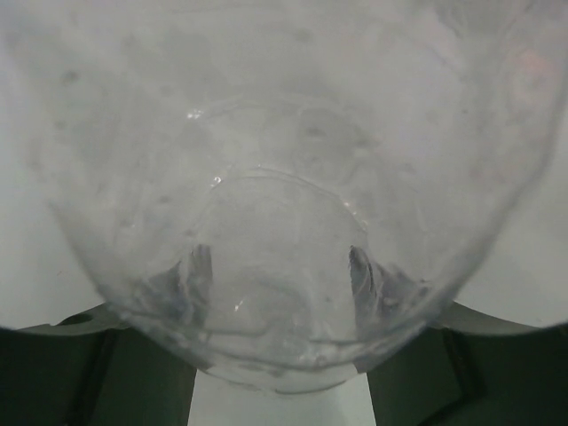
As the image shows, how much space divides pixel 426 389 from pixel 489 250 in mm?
163

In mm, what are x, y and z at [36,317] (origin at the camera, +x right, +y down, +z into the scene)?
(-132, 53, 180)

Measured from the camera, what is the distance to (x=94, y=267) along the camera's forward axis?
0.641 feet

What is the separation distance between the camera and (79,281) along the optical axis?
0.627ft

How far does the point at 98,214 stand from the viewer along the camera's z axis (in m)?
0.20

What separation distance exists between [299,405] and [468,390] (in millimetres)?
123

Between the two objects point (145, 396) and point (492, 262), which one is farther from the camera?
point (492, 262)

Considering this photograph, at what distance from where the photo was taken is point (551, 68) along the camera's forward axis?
0.29m

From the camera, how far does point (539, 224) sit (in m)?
0.22

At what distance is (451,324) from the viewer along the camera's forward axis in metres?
0.07

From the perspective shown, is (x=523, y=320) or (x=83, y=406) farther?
(x=523, y=320)

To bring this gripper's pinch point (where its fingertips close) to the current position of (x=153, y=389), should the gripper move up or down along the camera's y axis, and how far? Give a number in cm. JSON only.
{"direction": "down", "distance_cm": 2.6}

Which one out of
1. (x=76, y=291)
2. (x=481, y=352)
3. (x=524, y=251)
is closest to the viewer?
(x=481, y=352)

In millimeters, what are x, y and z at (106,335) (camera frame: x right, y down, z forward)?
(-34, 23, 65)

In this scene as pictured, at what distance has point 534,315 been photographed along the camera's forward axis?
0.623 feet

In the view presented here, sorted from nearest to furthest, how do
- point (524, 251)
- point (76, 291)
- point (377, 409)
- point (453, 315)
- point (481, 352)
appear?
point (481, 352), point (453, 315), point (377, 409), point (76, 291), point (524, 251)

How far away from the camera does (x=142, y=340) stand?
0.08 m

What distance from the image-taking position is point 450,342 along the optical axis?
0.211 ft

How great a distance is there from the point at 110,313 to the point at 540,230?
0.801 ft

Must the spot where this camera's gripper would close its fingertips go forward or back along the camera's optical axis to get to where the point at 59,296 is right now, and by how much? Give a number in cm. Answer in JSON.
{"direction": "forward", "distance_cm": 3.7}

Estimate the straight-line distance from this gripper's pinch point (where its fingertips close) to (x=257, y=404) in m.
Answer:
0.07

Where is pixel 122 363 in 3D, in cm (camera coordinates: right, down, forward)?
(-3.4, 3.1, 7.1)

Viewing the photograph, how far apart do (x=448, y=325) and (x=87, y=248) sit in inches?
7.66

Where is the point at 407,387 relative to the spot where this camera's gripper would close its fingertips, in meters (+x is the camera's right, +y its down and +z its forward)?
(0.032, 0.026, -0.062)

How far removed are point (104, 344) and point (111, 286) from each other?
145 mm

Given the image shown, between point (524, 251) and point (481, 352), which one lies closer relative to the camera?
point (481, 352)

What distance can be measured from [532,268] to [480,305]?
0.04 metres
